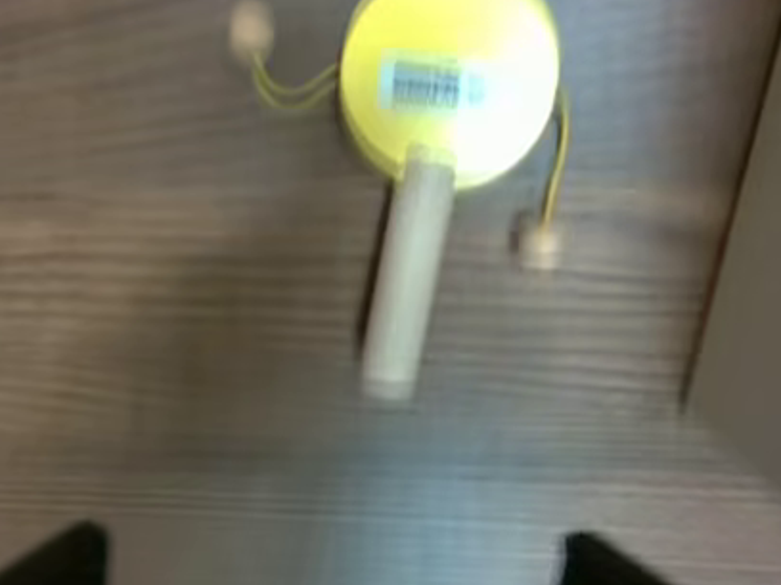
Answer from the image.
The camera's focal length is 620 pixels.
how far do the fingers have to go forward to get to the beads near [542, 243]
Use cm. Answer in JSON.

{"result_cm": 8.2}

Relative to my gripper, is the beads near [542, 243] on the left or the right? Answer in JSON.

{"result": "right"}

